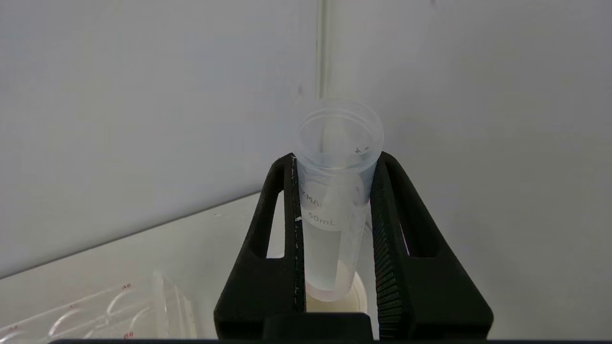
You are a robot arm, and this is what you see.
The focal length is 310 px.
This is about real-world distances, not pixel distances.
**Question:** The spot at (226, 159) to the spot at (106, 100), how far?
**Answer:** 12.5 cm

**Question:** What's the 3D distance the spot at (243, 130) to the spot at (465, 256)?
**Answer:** 22.8 cm

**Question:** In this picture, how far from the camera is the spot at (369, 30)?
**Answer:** 21.7 cm

